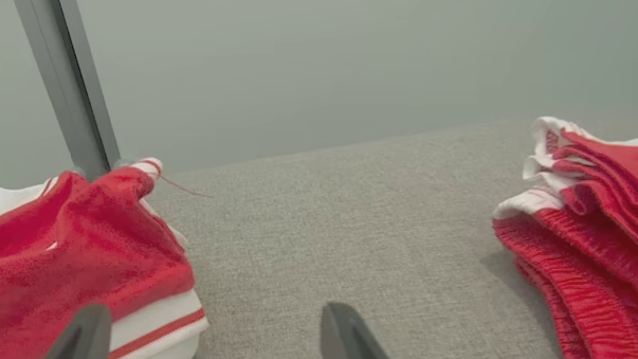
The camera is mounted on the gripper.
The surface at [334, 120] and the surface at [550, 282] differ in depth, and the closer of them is the surface at [550, 282].
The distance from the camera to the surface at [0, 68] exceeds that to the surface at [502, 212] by 14 in.
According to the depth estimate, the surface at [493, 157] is 14 in from the camera.
